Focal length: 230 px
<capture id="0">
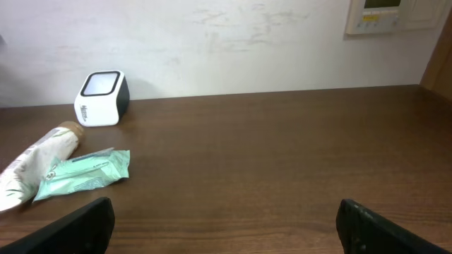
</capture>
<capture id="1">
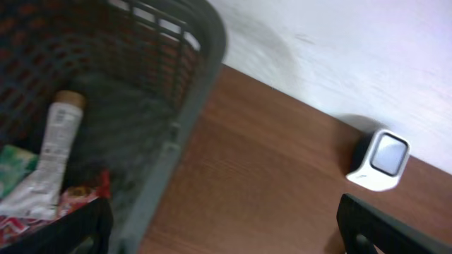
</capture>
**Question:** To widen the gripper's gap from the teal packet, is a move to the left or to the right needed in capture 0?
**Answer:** right

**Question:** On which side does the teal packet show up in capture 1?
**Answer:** left

